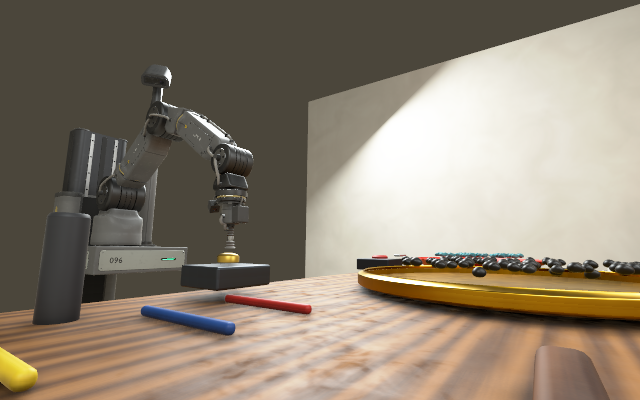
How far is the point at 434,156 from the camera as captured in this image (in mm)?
2943

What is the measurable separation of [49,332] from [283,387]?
1.101 ft

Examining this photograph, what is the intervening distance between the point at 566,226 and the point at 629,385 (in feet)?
8.50

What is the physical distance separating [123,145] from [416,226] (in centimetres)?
239.4

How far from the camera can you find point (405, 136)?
3.12 m

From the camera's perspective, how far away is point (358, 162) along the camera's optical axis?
337.5cm

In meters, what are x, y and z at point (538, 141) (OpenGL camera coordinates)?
(1.688, 0.452, -2.511)

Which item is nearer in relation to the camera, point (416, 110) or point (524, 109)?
point (524, 109)

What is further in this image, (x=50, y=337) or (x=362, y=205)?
(x=362, y=205)

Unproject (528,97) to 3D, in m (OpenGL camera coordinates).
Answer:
(1.660, 0.816, -2.587)

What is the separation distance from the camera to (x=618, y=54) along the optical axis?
230.9 centimetres

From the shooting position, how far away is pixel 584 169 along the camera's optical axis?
2331mm

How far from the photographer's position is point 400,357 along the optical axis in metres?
0.32

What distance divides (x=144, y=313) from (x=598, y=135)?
2961mm

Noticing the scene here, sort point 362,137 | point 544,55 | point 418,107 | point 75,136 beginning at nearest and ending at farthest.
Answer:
point 75,136 → point 544,55 → point 418,107 → point 362,137

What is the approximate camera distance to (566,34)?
250.0 cm

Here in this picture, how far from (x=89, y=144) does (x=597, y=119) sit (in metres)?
3.07

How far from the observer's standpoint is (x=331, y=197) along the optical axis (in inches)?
137.97

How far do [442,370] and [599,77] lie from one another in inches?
118.18

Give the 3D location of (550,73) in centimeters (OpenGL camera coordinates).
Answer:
(179.1, 98.3, -252.5)

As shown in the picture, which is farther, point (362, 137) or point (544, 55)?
point (362, 137)

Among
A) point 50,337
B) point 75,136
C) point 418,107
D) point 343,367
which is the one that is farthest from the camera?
point 418,107

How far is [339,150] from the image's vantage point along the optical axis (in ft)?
11.57
